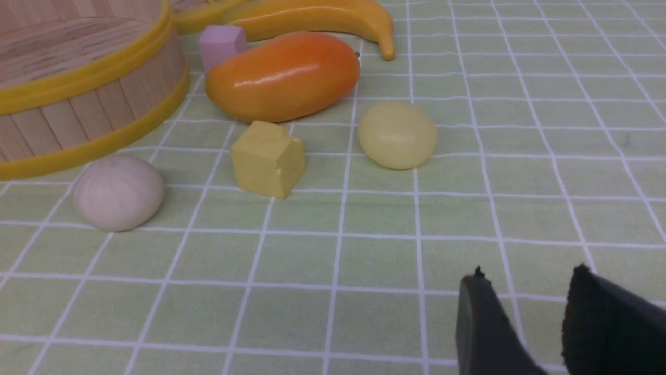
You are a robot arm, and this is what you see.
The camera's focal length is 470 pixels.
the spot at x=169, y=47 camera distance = 385 millimetres
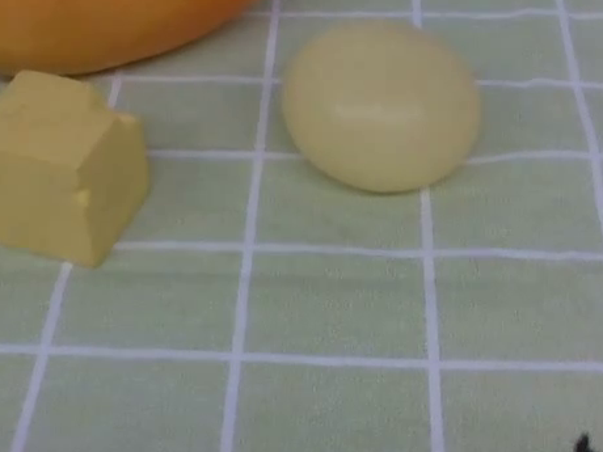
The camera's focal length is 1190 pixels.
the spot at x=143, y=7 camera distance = 360 millimetres
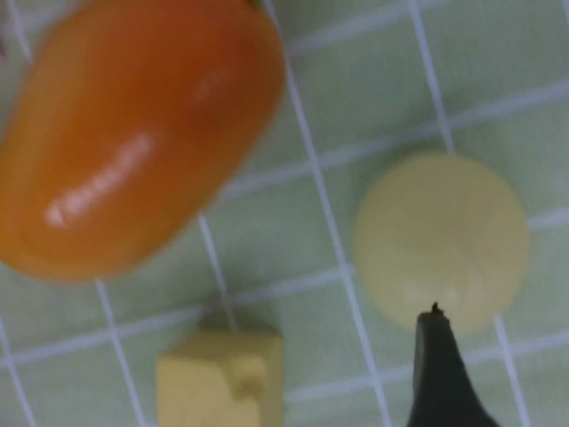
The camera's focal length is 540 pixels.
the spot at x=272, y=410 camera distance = 194 millimetres
